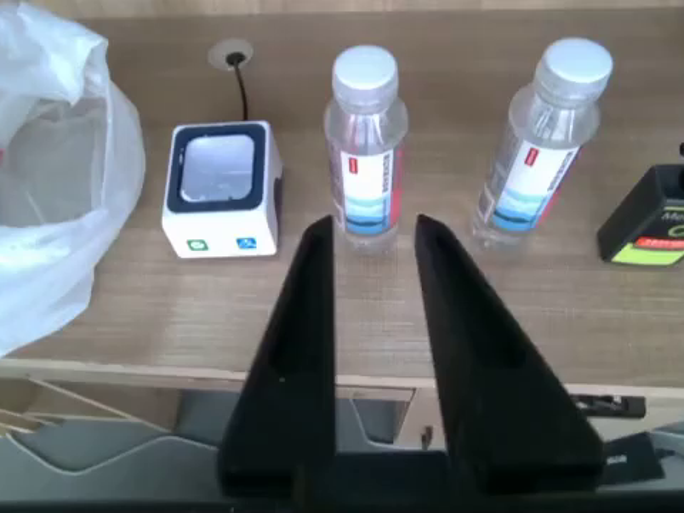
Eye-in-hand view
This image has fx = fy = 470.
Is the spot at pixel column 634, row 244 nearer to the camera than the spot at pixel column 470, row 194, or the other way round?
the spot at pixel column 634, row 244

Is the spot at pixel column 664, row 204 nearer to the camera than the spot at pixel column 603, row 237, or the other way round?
the spot at pixel column 664, row 204

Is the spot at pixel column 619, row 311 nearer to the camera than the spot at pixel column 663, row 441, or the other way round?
the spot at pixel column 619, row 311

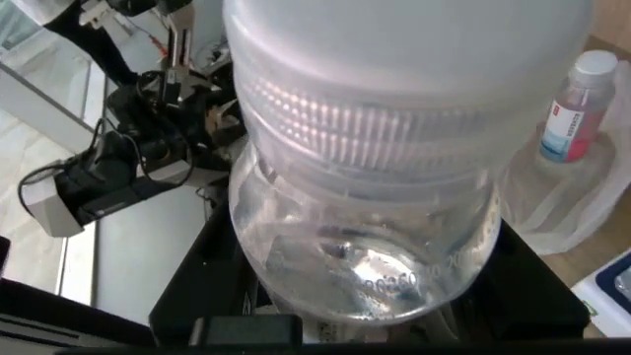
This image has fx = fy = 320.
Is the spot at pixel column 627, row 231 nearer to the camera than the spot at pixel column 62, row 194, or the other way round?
the spot at pixel column 627, row 231

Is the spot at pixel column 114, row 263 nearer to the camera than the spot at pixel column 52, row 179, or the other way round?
the spot at pixel column 52, row 179

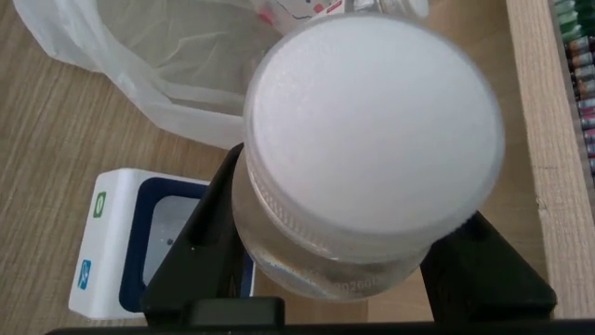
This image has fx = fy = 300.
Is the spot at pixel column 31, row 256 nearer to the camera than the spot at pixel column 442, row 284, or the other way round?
the spot at pixel column 442, row 284

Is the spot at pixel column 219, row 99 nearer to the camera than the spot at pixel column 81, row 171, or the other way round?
the spot at pixel column 81, row 171

